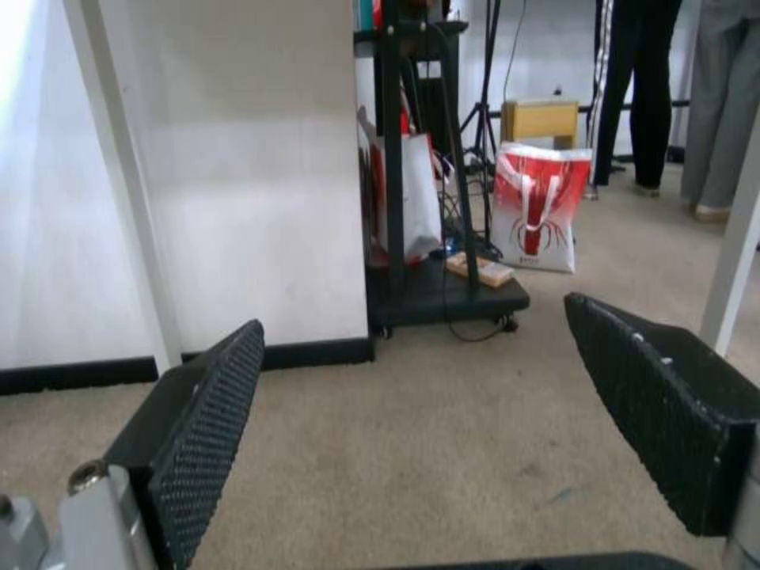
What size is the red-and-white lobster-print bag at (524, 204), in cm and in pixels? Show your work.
Physical size ≈ 26.2 cm
Opposite edges: (493, 201), (575, 210)
Size in pixels = √((575 - 493)² + (210 - 201)²) = 82 px
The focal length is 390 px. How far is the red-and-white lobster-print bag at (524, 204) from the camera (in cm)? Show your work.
Distance from the camera = focal length · physical size / size in pixels = 390 · 26.2 / 82 = 124.6 cm
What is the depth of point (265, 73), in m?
0.753
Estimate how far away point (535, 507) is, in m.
0.599
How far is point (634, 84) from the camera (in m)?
2.112
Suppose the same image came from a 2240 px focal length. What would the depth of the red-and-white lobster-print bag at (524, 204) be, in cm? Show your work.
Distance from the camera = focal length · physical size / size in pixels = 2240 · 26.2 / 82 = 715.7 cm
